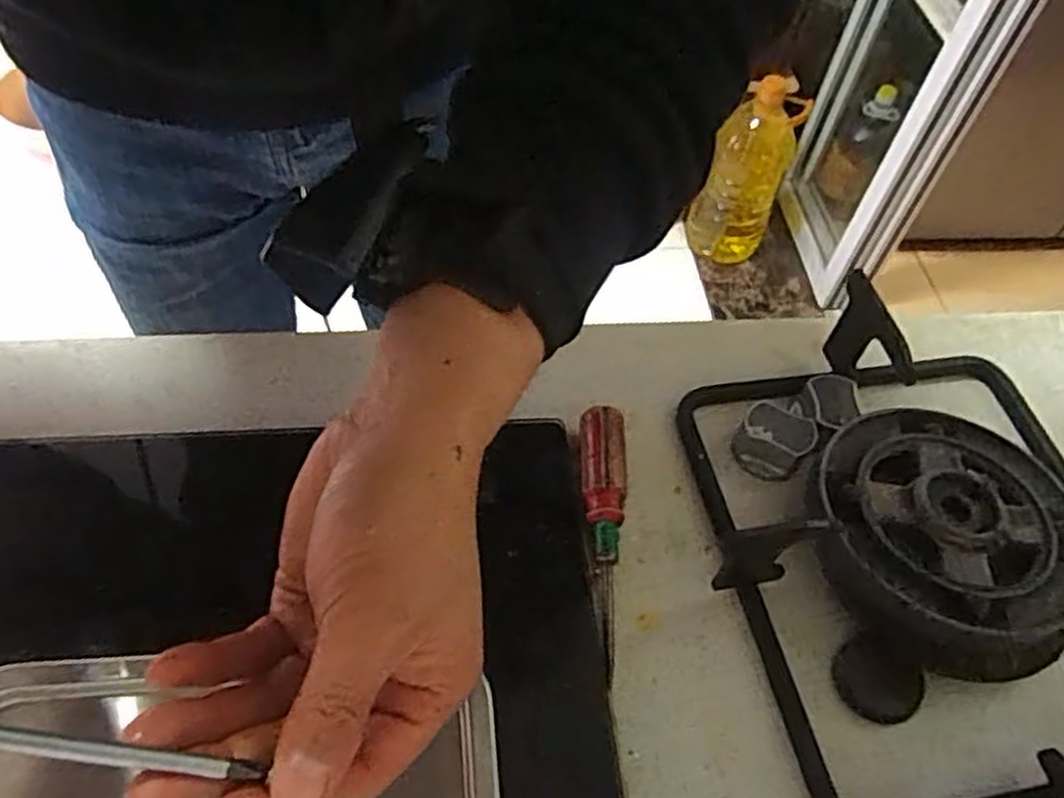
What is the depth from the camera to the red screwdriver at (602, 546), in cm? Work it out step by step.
Opposite edges: (609, 407), (609, 685)
Physical size parallel to the image plane: about 13.4 cm
Apparent size = 685 - 407 = 278 px
Focal length: about 760 px
Depth = focal length * physical size / apparent size = 760 * 13.4 / 278 = 36.6 cm
